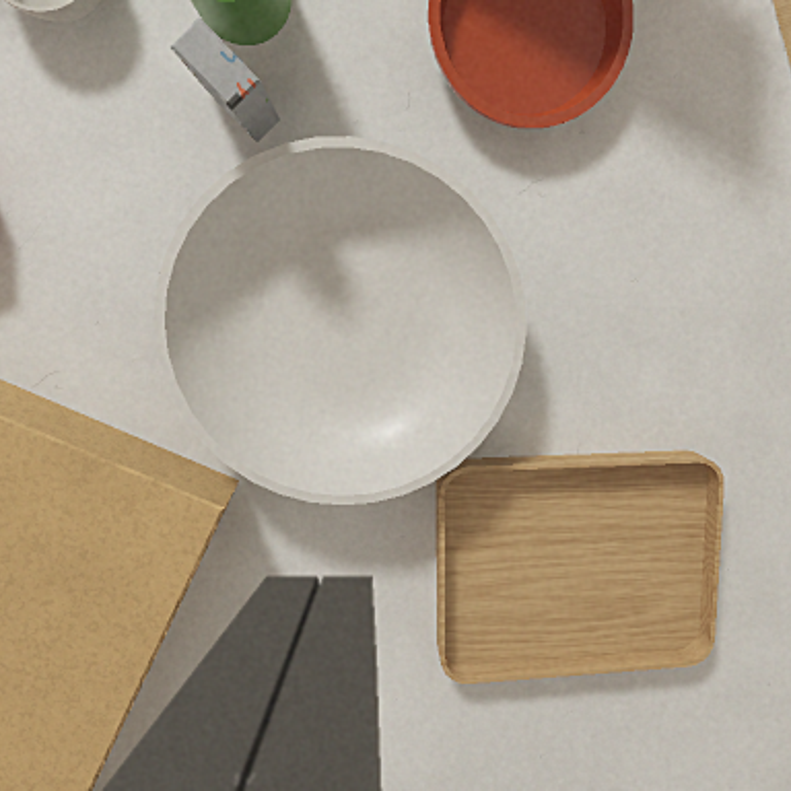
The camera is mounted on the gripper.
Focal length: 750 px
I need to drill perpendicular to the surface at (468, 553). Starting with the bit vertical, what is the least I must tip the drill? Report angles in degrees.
approximately 0°
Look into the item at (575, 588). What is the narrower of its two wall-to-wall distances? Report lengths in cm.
approximately 7.6 cm
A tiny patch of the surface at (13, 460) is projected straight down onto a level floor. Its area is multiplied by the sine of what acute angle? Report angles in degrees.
approximately 90°
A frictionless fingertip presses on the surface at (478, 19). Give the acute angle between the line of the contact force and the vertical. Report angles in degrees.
approximately 0°
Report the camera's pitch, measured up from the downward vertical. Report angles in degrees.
approximately 10°
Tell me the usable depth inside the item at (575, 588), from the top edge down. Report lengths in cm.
approximately 0.9 cm
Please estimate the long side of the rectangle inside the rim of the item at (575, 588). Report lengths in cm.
approximately 9.9 cm
